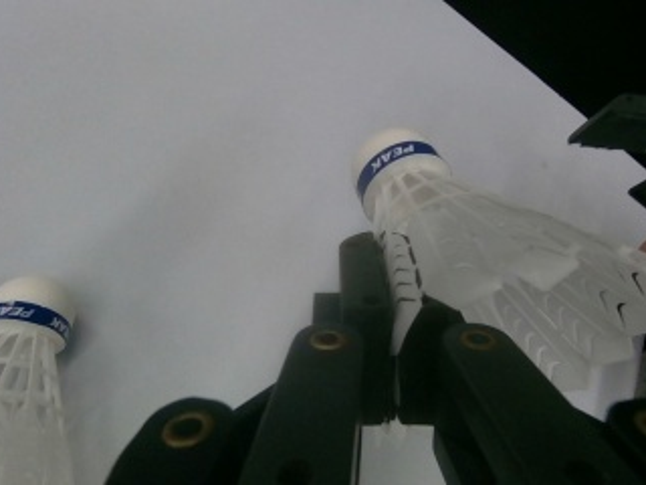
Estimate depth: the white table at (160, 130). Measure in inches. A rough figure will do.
8 inches
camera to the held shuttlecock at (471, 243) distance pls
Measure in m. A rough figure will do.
0.09 metres
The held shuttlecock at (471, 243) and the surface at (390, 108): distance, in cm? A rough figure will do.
20 centimetres
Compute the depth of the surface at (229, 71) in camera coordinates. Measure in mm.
243 millimetres
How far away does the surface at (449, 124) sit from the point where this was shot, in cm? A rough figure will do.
29 centimetres
